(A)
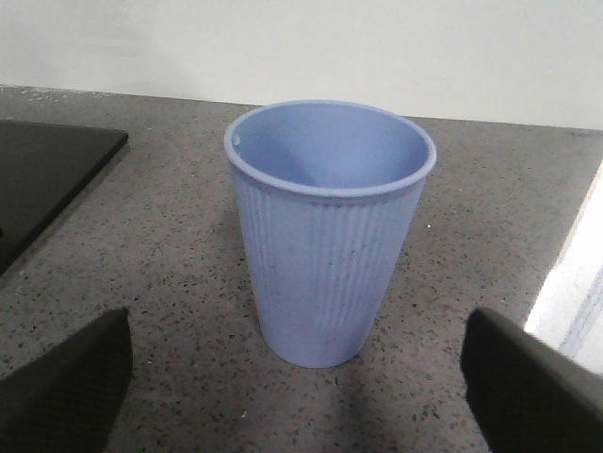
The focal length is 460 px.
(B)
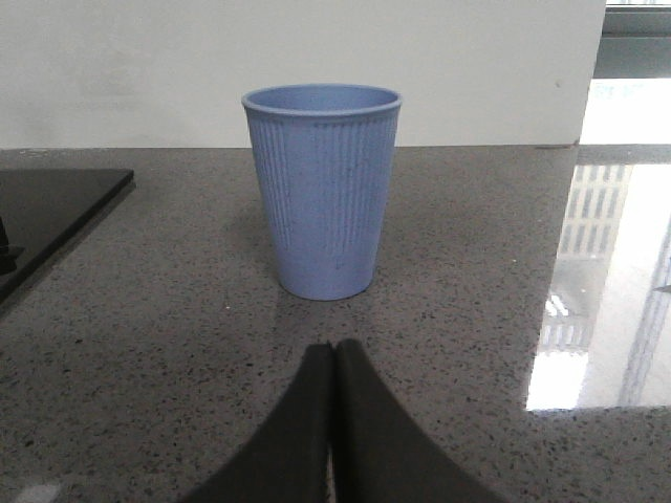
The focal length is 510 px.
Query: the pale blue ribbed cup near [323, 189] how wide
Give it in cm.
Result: 6.5 centimetres.
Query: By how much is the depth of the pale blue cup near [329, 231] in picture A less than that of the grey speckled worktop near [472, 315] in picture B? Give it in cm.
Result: 12.0 centimetres.
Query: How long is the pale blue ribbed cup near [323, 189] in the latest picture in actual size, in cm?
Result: 12.4 centimetres.
